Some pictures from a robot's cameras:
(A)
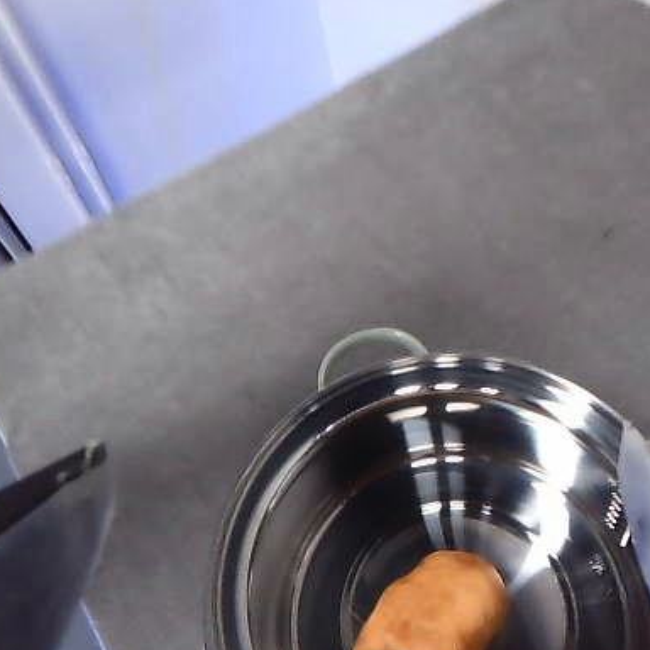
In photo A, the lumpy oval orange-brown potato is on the right.
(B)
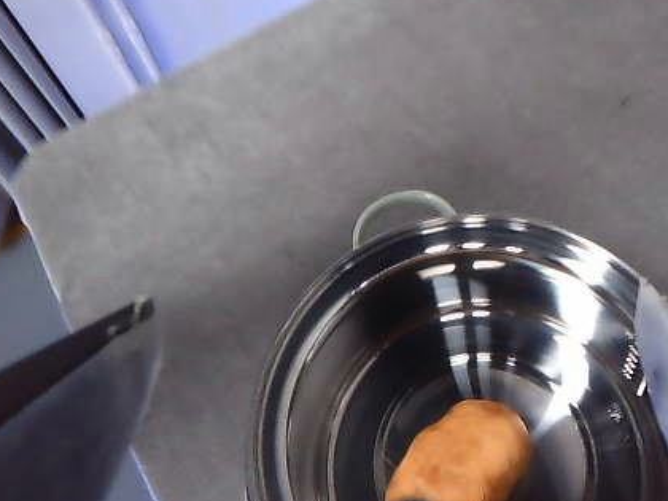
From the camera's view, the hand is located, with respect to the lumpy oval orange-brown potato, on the left.
